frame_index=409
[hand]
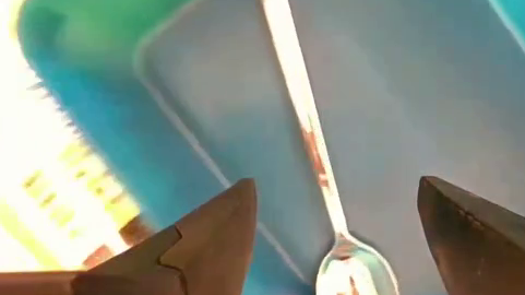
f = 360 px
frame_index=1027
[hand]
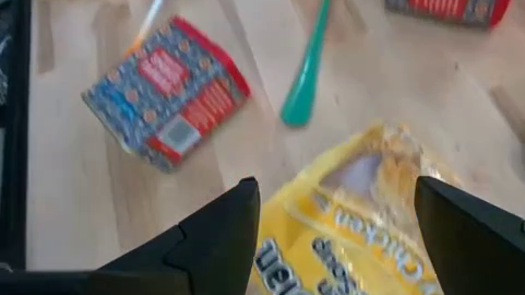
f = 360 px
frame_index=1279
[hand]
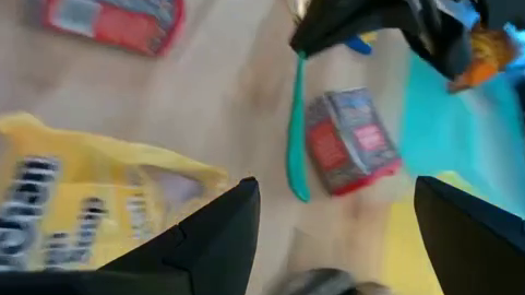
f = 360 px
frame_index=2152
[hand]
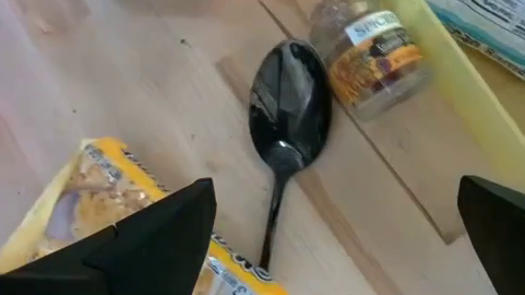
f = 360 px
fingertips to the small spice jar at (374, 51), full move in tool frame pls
0.6 inches to the right, 1.4 inches up and 2.3 inches forward
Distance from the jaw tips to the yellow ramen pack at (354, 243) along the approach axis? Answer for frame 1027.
1.6 inches
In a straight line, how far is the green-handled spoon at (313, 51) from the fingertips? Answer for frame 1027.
6.7 inches
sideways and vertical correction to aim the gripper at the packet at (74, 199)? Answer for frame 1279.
4.4 inches to the left and 0.9 inches down
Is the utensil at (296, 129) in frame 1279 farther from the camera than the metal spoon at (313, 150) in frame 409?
yep
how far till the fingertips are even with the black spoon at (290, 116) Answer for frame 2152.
2.8 inches
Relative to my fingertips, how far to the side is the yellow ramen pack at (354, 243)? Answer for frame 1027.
0.4 inches to the right
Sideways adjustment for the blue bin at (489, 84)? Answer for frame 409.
3.2 inches to the right
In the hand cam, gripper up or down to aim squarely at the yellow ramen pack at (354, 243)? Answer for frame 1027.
down
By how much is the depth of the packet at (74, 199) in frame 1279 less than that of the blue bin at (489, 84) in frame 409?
1.3 inches
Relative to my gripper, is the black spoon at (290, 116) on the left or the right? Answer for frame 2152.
left
